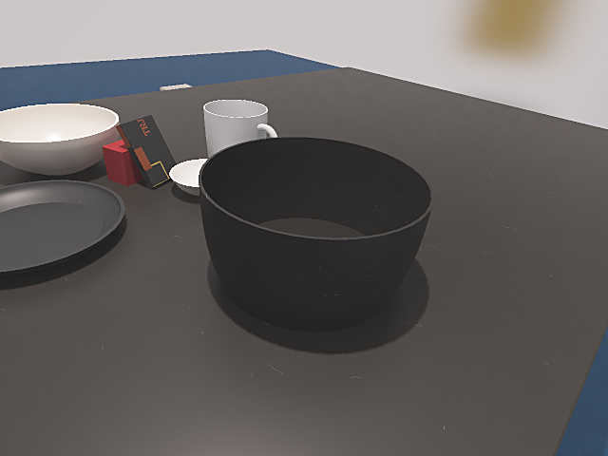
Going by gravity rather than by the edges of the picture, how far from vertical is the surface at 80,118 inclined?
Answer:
17 degrees
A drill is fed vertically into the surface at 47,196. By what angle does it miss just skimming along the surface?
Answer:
58 degrees
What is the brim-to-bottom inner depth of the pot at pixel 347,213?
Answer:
0.102 m
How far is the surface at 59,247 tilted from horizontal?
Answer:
0 degrees
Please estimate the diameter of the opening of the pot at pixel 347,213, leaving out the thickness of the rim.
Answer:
0.212 m
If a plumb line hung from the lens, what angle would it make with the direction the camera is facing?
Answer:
58 degrees
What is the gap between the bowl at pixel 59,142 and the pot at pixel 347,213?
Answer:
0.231 m
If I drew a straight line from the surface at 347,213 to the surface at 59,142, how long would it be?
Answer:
0.375 m
